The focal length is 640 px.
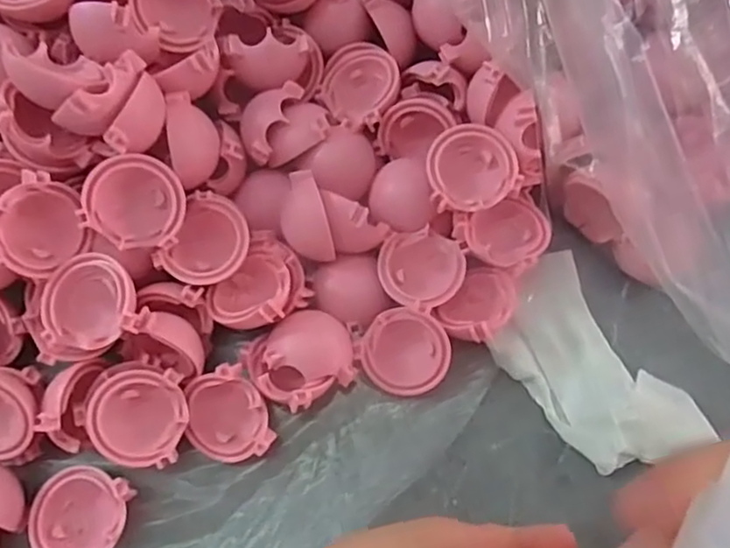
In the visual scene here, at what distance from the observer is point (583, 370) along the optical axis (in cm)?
22.3

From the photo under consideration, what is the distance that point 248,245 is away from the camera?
216 mm

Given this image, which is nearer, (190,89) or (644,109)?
(644,109)

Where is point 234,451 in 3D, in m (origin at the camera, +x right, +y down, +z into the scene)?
(-0.043, 0.058, 0.208)

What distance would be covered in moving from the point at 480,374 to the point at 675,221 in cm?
8.1

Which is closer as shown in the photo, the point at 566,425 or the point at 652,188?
the point at 652,188

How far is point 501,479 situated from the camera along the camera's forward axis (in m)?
0.22

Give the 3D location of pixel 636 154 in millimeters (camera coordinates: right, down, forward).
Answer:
(83, -36, 193)

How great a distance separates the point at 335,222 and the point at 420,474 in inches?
3.53

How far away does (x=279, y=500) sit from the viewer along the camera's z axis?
21.2 centimetres

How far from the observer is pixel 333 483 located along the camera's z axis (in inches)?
8.38

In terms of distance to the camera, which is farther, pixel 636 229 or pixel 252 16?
pixel 252 16

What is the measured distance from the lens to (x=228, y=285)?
21.8cm

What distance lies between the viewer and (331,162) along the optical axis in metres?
0.23

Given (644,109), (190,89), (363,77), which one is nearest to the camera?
(644,109)

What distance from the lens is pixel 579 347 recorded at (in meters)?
0.23

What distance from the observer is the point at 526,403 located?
22.2 centimetres

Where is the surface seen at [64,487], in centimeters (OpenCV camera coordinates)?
(-9.7, 6.9, 20.5)

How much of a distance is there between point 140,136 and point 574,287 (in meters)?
0.16

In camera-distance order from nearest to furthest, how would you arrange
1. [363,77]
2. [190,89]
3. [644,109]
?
[644,109] → [190,89] → [363,77]

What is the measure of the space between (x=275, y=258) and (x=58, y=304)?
0.07 meters

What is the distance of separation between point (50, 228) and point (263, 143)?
7.5 cm

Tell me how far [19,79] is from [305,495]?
0.513 ft
